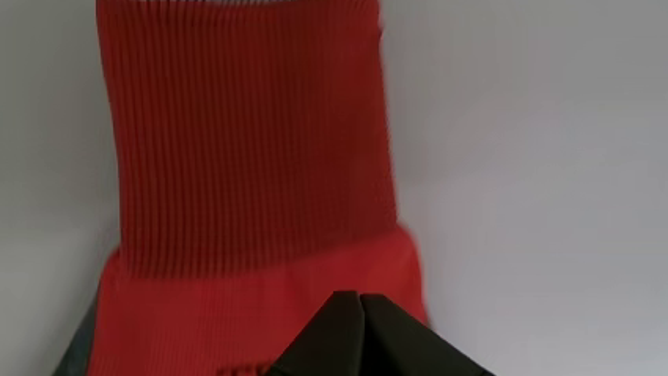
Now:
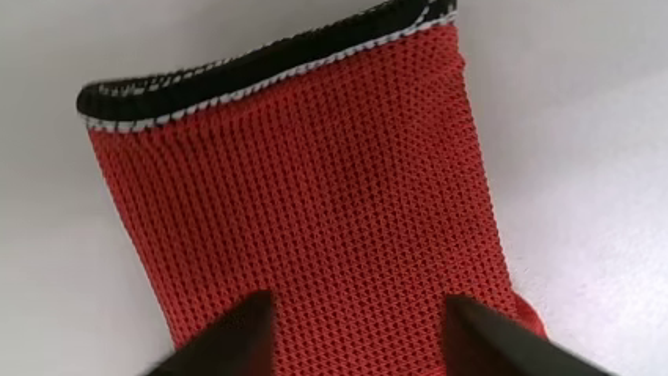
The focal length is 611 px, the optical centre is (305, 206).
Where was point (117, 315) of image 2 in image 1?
[63, 203]
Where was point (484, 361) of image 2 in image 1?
on the gripper
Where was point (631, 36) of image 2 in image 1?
[499, 55]
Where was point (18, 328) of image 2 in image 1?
out of view
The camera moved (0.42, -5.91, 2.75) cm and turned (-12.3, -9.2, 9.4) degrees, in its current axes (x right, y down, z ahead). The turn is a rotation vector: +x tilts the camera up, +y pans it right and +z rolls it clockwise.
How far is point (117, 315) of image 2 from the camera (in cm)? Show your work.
In image 1: (63, 203)
Lens distortion: small
Without the rotation = (63, 203) rotated by (12.3, 9.2, -9.4) degrees = (159, 104)
Parallax in y = 104 - 315 = -211 px
Pixels from centre = 104 - 206 = -102 px
Depth = (focal length × move down - pixels from centre × move ahead) / parallax = (611 × (-5.91) - (-102) × 2.75) / (-211) = (-3611.01 - (-280.5)) / (-211) = -3330.51 / (-211) = 15.8 cm
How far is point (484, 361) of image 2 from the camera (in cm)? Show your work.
In image 1: it moves with the camera, so can't triangulate
Depth ≈ 8.4 cm
